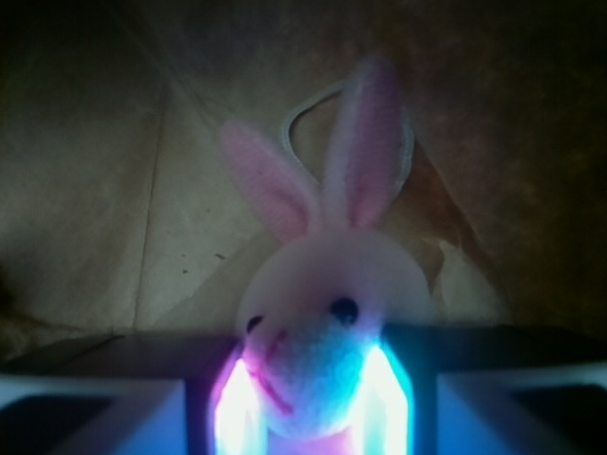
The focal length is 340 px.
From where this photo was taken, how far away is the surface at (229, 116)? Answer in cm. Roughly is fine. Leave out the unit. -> 7
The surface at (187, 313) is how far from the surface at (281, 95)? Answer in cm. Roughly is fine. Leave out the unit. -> 5
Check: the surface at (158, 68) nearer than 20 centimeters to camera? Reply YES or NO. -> YES
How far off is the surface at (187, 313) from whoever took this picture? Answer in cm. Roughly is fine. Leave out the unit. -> 6
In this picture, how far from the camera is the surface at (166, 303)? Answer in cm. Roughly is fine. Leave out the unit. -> 6
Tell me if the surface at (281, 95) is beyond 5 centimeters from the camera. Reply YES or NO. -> YES
